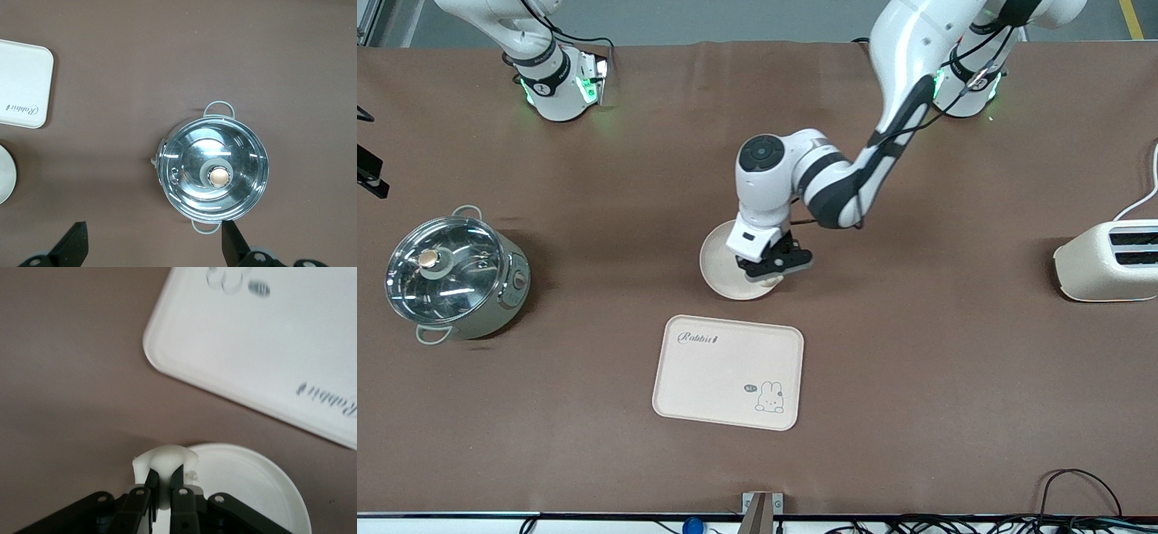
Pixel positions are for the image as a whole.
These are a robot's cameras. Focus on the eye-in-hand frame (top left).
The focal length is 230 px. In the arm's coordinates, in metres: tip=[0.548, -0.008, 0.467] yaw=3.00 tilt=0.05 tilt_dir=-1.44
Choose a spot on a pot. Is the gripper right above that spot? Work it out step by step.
Pot: pixel (214, 176)
Spot straight below the gripper: (166, 158)
Offset right in the picture ≈ 0.098 m
Offset up in the picture ≈ -0.028 m
Picture right, in the arm's axes = (cos(yaw), sin(yaw)) = (cos(3.00), sin(3.00)) = (-0.990, 0.141)
Picture up, in the arm's axes = (-sin(yaw), cos(yaw)) = (-0.141, -0.990)
Move = offset right × picture right + offset up × picture up = 0.098 × (-0.990, 0.141) + (-0.028) × (-0.141, -0.990) = (-0.093, 0.042) m
Target = tip + move = (0.548, -0.008) + (-0.093, 0.042) = (0.455, 0.034) m
Distance to move = √((-0.093)² + 0.042²) = 0.102 m
Lined up (within 0.02 m)? 0.102 ≥ 0.02, so no
